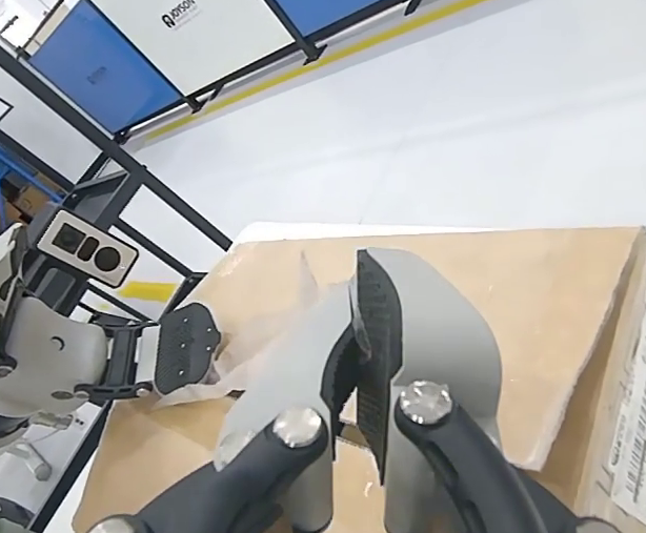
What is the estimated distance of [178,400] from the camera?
0.309 metres

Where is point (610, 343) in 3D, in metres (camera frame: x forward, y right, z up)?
(0.185, 0.108, -0.030)

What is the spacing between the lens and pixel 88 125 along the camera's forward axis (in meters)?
0.835

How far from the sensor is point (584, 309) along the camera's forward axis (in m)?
0.195

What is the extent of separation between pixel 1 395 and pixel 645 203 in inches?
47.68

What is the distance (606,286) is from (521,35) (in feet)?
6.189

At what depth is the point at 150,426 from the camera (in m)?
0.347

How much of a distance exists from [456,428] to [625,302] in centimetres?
15.3

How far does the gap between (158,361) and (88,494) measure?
0.119 metres

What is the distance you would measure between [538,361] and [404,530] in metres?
0.127

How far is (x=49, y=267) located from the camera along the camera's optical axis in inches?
13.71

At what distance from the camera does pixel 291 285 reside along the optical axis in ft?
1.069

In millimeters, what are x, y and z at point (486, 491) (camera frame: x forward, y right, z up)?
(70, 22, -32)

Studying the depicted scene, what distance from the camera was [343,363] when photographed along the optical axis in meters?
0.106

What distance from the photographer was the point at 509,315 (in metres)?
0.217

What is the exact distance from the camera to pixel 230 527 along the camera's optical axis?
7.1 cm

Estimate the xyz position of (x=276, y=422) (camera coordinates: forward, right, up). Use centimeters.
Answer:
(8.5, -0.8, -2.5)
